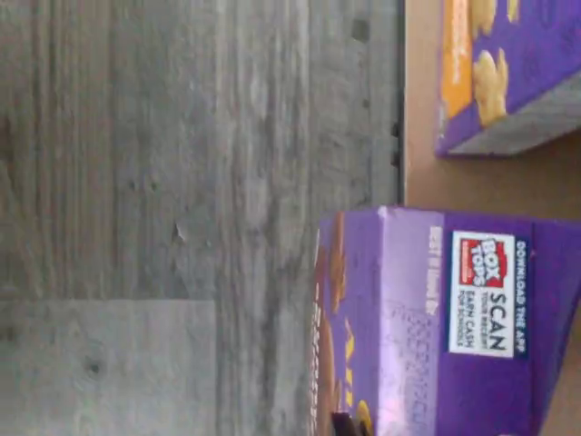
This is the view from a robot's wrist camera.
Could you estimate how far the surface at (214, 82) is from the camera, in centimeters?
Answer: 43.2 centimetres
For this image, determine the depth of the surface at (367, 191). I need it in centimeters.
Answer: 43.1 centimetres
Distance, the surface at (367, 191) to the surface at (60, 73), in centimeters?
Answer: 25.9 centimetres
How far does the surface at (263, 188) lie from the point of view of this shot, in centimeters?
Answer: 43.1 centimetres
